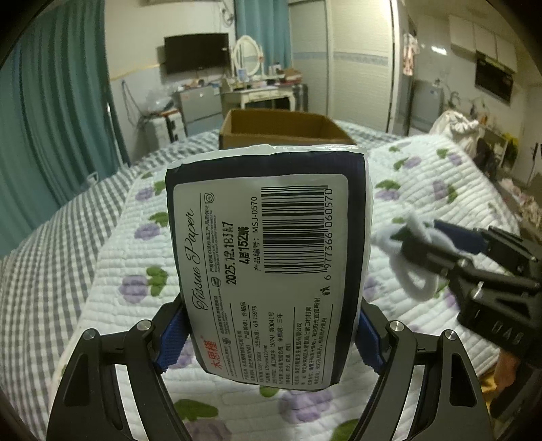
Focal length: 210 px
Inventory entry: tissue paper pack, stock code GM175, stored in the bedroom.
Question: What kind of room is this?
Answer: It is a bedroom, with a large bed covered by a floral quilt.

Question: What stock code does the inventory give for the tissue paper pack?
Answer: The stock code for the tissue paper pack is GM175.

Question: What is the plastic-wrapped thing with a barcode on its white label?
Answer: It is a pack of tissue paper.

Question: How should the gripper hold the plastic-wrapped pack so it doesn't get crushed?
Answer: Gently, by its sides

Question: Depth to the tissue paper pack at (268, 258), please. Measure in cm. Format: JSON
Answer: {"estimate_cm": 7.1}

Question: Work out which of the surface at (360, 111) and the surface at (314, 297) is closer to the camera. Format: JSON
Answer: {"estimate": "surface at (314, 297)"}

